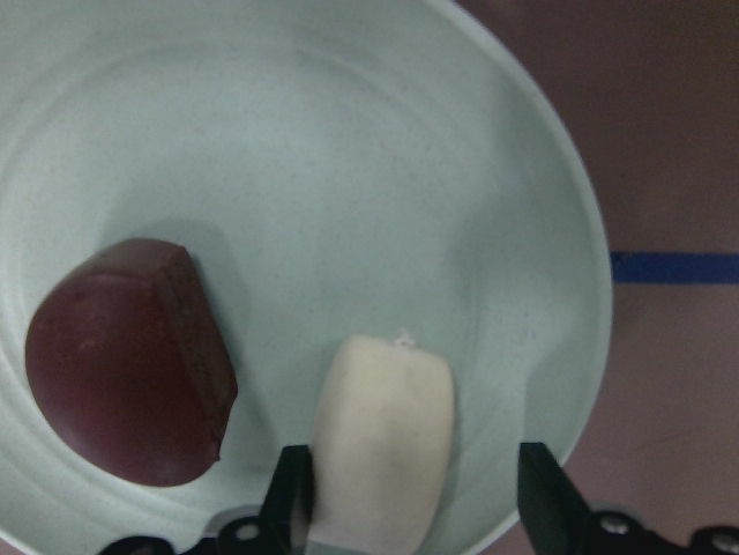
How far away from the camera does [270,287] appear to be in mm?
158

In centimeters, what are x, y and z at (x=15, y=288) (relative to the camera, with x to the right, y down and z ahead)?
(-10.5, 0.3, 15.6)

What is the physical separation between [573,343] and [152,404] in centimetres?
11.0

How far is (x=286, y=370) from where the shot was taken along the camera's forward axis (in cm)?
16.9

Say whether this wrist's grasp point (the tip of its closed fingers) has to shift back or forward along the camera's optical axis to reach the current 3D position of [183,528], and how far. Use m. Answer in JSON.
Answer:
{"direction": "forward", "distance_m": 0.023}

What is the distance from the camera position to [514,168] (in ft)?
0.438

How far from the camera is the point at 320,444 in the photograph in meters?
0.149

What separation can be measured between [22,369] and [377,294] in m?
0.113

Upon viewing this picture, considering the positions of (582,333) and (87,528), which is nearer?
(582,333)

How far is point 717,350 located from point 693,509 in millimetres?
66

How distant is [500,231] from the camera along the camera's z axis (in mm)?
146

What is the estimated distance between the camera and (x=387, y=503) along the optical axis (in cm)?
15.0

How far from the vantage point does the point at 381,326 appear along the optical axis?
16.3 centimetres

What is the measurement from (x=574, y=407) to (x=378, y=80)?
4.04 inches

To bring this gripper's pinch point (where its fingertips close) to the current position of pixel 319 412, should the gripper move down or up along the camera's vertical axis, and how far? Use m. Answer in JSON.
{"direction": "up", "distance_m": 0.019}

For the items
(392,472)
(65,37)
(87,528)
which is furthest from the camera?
(87,528)

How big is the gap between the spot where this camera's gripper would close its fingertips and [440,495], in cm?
2.2

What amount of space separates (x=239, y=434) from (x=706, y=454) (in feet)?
0.527

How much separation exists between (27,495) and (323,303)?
0.113 metres

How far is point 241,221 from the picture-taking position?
151 millimetres

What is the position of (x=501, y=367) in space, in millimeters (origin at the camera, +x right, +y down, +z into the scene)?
(38, 27, 162)

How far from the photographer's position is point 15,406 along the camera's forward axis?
0.167m

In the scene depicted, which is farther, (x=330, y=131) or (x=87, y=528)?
(x=87, y=528)

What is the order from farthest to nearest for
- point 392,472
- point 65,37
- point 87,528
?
point 87,528
point 392,472
point 65,37

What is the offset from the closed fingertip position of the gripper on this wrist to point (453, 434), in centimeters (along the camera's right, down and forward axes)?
(1.4, -0.7, 1.3)

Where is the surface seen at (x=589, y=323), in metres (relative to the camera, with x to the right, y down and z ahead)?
(0.056, 0.012, 0.140)
